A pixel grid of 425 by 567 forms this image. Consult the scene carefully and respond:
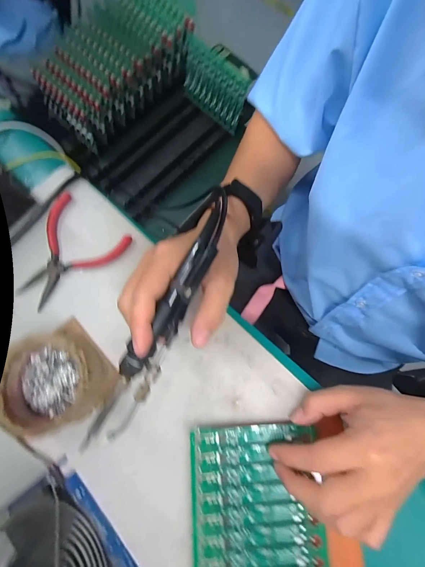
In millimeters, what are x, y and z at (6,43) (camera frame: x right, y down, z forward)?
(-452, -527, 576)

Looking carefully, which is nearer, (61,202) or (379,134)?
(379,134)

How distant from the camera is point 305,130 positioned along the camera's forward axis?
28.7 centimetres

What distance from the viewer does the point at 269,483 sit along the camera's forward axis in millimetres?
244

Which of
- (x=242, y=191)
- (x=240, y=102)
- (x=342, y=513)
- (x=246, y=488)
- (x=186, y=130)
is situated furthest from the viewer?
(x=186, y=130)

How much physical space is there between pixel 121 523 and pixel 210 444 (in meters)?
0.113

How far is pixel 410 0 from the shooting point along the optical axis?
0.503 feet

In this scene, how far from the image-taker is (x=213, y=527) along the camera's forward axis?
0.765 ft

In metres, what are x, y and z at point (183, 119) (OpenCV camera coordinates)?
(-0.070, -0.391, 0.623)

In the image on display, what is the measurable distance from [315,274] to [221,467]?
0.243 m

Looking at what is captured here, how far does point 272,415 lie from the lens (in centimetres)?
26.9

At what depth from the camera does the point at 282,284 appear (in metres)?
0.447

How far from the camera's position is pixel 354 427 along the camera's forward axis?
0.217m

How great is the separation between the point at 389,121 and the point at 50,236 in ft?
1.091

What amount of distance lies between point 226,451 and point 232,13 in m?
1.702

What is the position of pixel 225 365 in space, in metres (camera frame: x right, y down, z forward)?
(0.013, 0.085, 0.274)

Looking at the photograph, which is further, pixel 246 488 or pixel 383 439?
pixel 246 488

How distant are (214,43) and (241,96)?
1.092 meters

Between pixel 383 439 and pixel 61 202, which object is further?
pixel 61 202

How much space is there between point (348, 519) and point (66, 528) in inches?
8.97

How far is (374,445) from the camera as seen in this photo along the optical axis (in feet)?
0.671

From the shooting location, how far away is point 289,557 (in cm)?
23.2

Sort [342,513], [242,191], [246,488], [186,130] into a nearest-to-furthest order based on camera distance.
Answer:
[342,513] → [246,488] → [242,191] → [186,130]
